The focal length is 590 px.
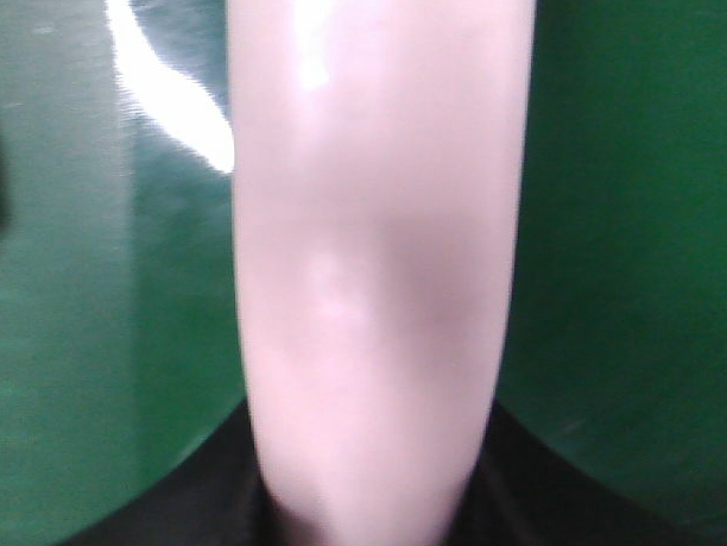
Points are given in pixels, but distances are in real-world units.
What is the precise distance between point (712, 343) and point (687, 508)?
2.77 inches

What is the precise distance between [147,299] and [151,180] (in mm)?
46

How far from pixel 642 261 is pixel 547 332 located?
0.043 metres

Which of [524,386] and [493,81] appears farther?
[524,386]

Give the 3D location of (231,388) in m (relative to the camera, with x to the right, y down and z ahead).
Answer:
(-0.053, 0.046, 0.235)

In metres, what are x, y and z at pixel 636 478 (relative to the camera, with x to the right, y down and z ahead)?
(0.109, 0.082, 0.241)

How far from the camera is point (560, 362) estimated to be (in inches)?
9.08

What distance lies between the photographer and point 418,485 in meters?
0.075

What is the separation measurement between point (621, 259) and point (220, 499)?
19.0cm

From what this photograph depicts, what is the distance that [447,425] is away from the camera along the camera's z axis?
82mm

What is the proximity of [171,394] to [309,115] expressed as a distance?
193 mm

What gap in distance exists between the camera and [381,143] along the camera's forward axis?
0.070 m

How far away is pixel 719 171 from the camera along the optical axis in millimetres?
213

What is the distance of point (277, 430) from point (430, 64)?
0.052 m

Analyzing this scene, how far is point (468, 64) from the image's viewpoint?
0.232 feet

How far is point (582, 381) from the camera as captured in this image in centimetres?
23.2

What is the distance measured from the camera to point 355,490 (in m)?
0.075

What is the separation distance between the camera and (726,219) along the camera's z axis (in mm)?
217

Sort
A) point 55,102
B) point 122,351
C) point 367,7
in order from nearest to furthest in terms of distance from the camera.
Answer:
point 367,7, point 55,102, point 122,351

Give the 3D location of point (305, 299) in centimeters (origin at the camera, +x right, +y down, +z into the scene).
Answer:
(-0.8, 0.3, 7.8)

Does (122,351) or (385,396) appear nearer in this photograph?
(385,396)

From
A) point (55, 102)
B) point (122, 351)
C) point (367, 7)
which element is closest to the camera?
point (367, 7)

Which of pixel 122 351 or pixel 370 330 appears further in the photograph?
pixel 122 351
